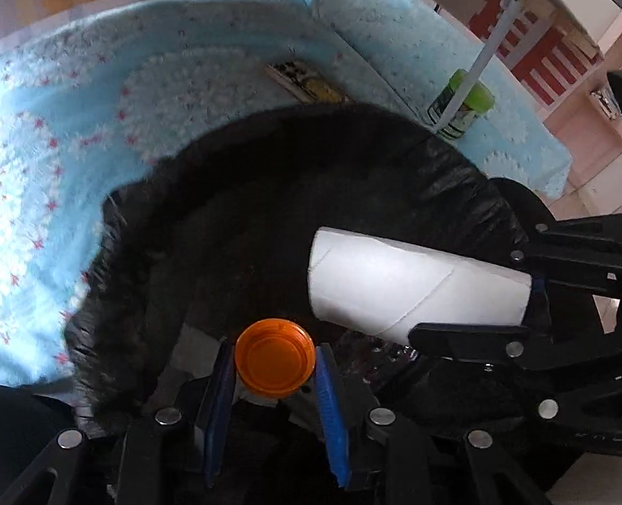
depth separation the spot at [379, 372] to the spot at [115, 71]: 6cm
depth reading for the spot at [348, 287]: 15cm
the green container at pixel [475, 97] camera range: 38cm
nearest to cam (the spot at [128, 228]|the spot at [208, 205]): The spot at [128, 228]
lens-to-spot at [367, 447] distance: 7cm
the spot at [286, 446] z-depth: 21cm
Euclidean distance the green container at pixel [475, 97] to the spot at [286, 446]: 47cm
